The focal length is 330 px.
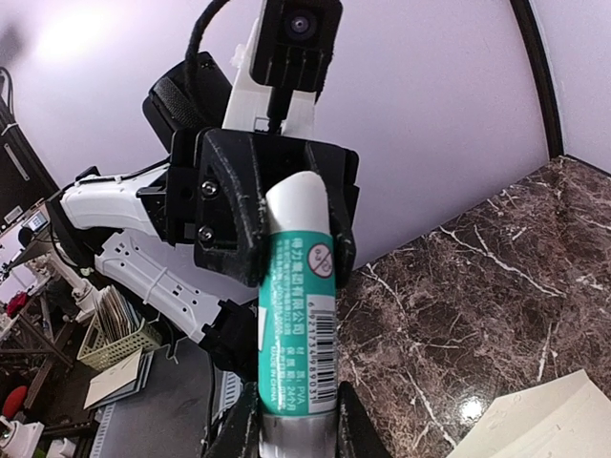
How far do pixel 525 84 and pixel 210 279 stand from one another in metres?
0.784

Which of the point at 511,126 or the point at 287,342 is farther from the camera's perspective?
the point at 511,126

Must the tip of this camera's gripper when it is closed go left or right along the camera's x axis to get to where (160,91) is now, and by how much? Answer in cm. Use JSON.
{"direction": "left", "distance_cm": 9.6}

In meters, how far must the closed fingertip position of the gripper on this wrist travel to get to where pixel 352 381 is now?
0.376

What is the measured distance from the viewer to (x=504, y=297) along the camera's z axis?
1.300 feet

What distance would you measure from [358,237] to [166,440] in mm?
531

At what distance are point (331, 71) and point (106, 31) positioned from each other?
40.1 centimetres

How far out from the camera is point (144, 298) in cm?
42.3

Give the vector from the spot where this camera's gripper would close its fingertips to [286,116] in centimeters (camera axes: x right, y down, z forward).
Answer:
(-0.5, -11.0, 6.8)

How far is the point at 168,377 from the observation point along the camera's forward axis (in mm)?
616

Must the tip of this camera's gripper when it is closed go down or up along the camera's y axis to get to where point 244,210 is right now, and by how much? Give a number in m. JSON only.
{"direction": "up", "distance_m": 0.058}

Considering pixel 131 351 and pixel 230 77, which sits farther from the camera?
pixel 131 351

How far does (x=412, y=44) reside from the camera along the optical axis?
0.487 m

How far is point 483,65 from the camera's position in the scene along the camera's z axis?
1.666ft

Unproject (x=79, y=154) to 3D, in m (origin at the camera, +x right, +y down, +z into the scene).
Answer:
(-0.411, -0.143, 0.516)

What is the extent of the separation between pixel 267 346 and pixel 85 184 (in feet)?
1.313

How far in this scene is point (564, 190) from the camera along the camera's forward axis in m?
0.472

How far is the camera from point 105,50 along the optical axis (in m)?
0.441

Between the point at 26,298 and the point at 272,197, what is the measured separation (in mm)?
3657

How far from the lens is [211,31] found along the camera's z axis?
17.83 inches

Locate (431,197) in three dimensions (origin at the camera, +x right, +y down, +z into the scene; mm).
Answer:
(269, -65, 612)

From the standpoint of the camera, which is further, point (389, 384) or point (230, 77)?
point (230, 77)

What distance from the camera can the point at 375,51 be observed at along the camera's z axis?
49.0 centimetres

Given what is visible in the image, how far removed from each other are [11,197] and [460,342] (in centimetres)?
93.3

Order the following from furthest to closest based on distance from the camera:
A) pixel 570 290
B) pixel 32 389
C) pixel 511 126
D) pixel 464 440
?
pixel 32 389 → pixel 511 126 → pixel 570 290 → pixel 464 440

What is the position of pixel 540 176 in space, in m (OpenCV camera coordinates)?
(0.501, -0.108, 0.537)

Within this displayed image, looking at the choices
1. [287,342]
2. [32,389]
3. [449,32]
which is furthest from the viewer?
[32,389]
